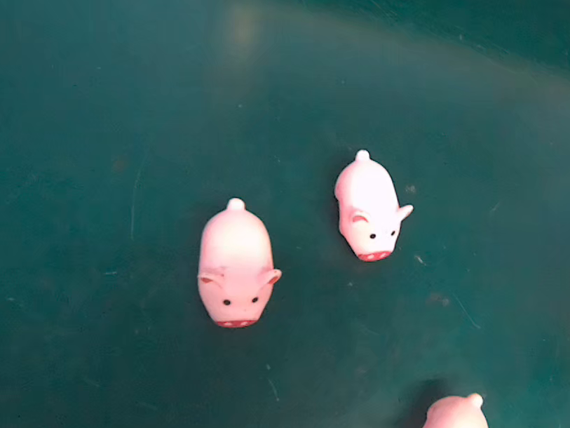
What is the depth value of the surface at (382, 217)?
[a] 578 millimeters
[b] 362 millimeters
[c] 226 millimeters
[c] 226 millimeters
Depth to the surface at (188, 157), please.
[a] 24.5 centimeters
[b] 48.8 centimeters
[a] 24.5 centimeters
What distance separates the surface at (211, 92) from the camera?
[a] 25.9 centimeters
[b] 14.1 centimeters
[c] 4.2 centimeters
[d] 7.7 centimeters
[a] 25.9 centimeters
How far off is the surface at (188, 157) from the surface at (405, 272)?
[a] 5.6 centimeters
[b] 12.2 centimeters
[b] 12.2 centimeters
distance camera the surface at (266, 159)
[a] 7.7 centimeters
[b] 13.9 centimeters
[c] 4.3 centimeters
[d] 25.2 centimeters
[d] 25.2 centimeters
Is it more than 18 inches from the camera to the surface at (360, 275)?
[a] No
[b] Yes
[a] No
